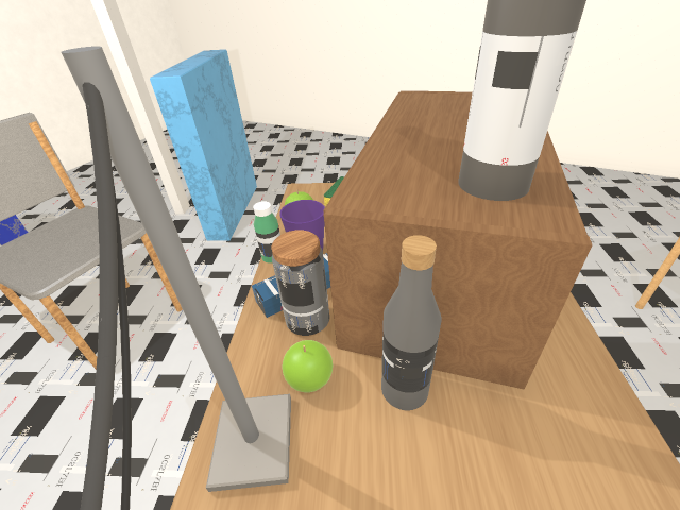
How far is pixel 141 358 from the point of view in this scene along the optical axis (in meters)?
1.47

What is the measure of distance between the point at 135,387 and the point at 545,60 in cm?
156.9

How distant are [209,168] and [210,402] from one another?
157.7cm

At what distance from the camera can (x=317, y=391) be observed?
1.536 ft

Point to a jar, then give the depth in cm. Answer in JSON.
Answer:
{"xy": [301, 282], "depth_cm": 46.7}

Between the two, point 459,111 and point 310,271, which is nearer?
point 310,271

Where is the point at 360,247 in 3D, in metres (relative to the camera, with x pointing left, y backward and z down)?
(-0.023, -0.391, -0.009)

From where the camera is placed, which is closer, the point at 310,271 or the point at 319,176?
the point at 310,271

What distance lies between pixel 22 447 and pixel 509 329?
158.9 cm

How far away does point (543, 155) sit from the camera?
1.511 ft

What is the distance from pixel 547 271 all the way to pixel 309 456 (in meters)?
0.32

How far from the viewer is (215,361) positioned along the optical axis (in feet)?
1.02

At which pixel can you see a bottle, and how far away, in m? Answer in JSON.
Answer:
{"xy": [266, 228], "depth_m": 0.635}

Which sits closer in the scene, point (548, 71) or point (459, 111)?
point (548, 71)

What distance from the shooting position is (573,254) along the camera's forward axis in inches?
12.75

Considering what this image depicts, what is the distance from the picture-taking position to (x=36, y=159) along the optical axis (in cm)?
135.7

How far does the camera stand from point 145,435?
47.86 inches

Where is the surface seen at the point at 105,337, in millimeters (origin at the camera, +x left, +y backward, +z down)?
(109, -168, 38)

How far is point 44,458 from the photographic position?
1.17 meters
